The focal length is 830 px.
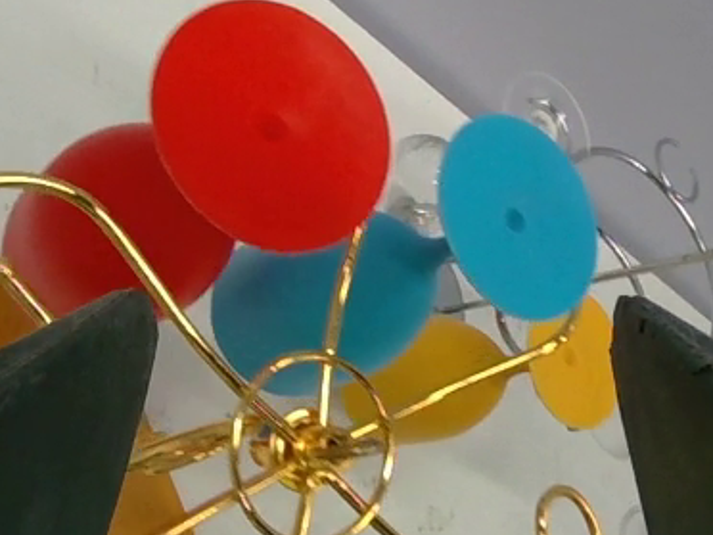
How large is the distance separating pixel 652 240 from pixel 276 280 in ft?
2.01

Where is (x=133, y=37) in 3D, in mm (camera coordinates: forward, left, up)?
(600, 160, 166)

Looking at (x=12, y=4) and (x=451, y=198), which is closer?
(x=451, y=198)

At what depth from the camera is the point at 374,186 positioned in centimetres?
24.6

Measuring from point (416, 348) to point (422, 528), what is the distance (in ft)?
0.70

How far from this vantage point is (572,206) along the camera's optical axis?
0.30 metres

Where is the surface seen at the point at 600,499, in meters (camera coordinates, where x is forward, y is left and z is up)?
(0.773, -0.229, -0.215)

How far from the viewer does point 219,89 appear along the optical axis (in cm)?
22.8

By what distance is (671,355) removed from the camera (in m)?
0.11

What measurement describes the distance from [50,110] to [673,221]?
591mm

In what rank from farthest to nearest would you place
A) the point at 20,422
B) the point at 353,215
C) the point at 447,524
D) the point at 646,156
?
the point at 646,156 → the point at 447,524 → the point at 353,215 → the point at 20,422

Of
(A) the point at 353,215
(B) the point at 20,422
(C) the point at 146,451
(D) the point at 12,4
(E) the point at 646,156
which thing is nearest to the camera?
(B) the point at 20,422

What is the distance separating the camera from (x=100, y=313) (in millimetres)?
130

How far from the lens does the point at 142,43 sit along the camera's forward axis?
603mm

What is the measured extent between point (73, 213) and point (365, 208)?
4.92 inches

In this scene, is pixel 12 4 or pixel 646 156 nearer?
pixel 12 4

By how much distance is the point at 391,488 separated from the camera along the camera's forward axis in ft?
2.13

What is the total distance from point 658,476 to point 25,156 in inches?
19.86

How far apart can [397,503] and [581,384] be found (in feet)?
0.84

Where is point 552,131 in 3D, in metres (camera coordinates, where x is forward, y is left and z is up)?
(0.469, -0.114, 0.079)

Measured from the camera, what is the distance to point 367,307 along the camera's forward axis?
0.34m

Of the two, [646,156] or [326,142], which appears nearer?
[326,142]

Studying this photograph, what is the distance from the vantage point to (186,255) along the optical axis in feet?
0.98
